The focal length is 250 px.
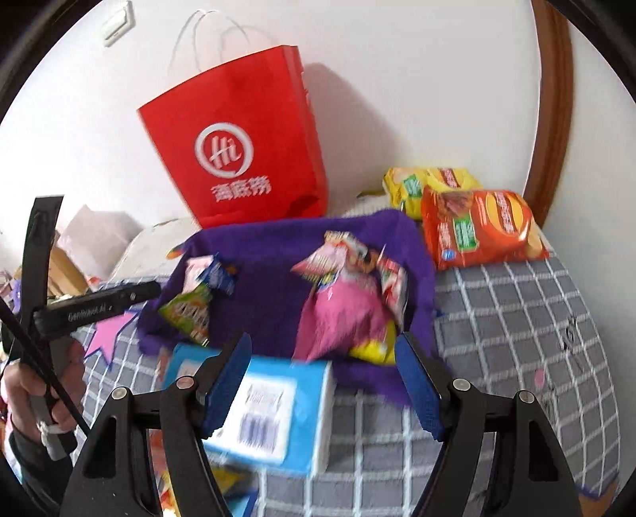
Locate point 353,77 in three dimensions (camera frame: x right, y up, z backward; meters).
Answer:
(0.048, 0.301, -0.294)

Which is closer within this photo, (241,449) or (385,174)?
(241,449)

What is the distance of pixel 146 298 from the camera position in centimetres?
18.2

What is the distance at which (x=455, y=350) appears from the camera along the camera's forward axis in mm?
210

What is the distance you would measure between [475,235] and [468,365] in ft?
0.506

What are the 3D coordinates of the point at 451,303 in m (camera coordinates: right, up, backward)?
(0.144, -0.037, -0.246)

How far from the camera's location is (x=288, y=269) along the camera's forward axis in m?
0.319

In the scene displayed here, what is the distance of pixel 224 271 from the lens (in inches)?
12.12

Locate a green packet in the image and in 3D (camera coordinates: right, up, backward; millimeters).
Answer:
(187, 310), at (-160, -47, -254)

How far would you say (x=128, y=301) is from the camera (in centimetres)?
15.5

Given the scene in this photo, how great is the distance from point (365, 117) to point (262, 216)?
23.6 cm

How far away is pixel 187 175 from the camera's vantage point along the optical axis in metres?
0.307

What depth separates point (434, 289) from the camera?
0.215 metres

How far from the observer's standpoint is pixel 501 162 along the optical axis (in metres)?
0.365

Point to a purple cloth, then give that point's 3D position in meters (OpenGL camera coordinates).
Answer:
(278, 258), at (-0.061, 0.016, -0.334)

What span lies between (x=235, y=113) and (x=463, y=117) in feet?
1.219

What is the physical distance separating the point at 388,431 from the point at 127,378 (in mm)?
339

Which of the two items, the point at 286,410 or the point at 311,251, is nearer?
the point at 286,410

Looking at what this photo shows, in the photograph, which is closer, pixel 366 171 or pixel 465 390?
pixel 465 390

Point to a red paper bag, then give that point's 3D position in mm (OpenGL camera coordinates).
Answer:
[243,151], at (-104, 154, -279)
